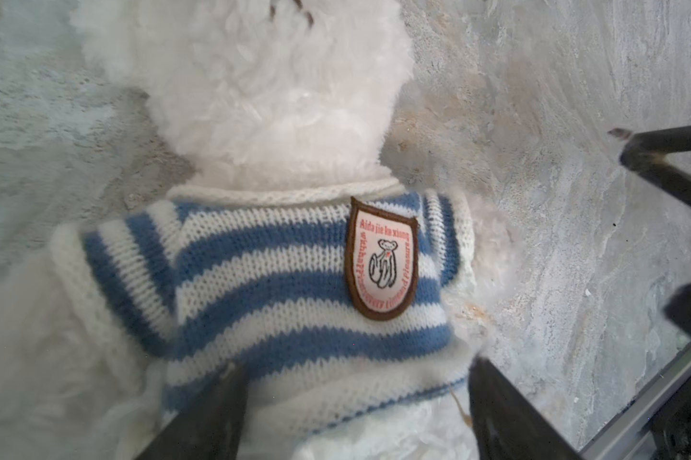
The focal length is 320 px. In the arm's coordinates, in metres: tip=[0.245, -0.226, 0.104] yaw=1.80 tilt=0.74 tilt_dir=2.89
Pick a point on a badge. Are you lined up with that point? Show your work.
Badge: at (380, 261)
Where the gripper would land if lowered straight down: (350, 374)
Gap right in the picture ≈ 0.015 m
Gap up in the picture ≈ 0.030 m
Picture right, in the arm's axes = (cos(yaw), sin(yaw)) = (cos(1.80), sin(1.80)) = (-0.227, 0.974)
Picture up, in the arm's axes = (-sin(yaw), cos(yaw)) = (-0.974, -0.227)
Move = gap right × picture right + gap up × picture up = 0.015 × (-0.227, 0.974) + 0.030 × (-0.974, -0.227) = (-0.033, 0.008) m
Target = tip + move = (0.245, -0.226) + (-0.033, 0.008) = (0.212, -0.218) m
Distance to move = √((-0.033)² + 0.008²) = 0.034 m
Lined up (within 0.02 m)? 0.034 ≥ 0.02, so no
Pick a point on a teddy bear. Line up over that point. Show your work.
Teddy bear: at (306, 271)
Where the gripper would land if lowered straight down: (350, 374)
Gap right in the picture ≈ -0.012 m
Gap up in the picture ≈ 0.027 m
Picture right, in the arm's axes = (cos(yaw), sin(yaw)) = (cos(1.80), sin(1.80)) = (-0.227, 0.974)
Picture up, in the arm's axes = (-sin(yaw), cos(yaw)) = (-0.974, -0.227)
Move = gap right × picture right + gap up × picture up = -0.012 × (-0.227, 0.974) + 0.027 × (-0.974, -0.227) = (-0.024, -0.018) m
Target = tip + move = (0.245, -0.226) + (-0.024, -0.018) = (0.221, -0.244) m
Distance to move = √((-0.024)² + (-0.018)²) = 0.030 m
Lined up already (within 0.02 m)? 0.030 ≥ 0.02, so no
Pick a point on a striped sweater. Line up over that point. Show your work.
Striped sweater: at (207, 279)
Where the gripper would land if lowered straight down: (350, 374)
Gap right in the picture ≈ -0.041 m
Gap up in the picture ≈ 0.026 m
Picture right, in the arm's axes = (cos(yaw), sin(yaw)) = (cos(1.80), sin(1.80)) = (-0.227, 0.974)
Picture up, in the arm's axes = (-sin(yaw), cos(yaw)) = (-0.974, -0.227)
Move = gap right × picture right + gap up × picture up = -0.041 × (-0.227, 0.974) + 0.026 × (-0.974, -0.227) = (-0.016, -0.046) m
Target = tip + move = (0.245, -0.226) + (-0.016, -0.046) = (0.229, -0.272) m
Distance to move = √((-0.016)² + (-0.046)²) = 0.049 m
Lined up already (within 0.02 m)? 0.049 ≥ 0.02, so no
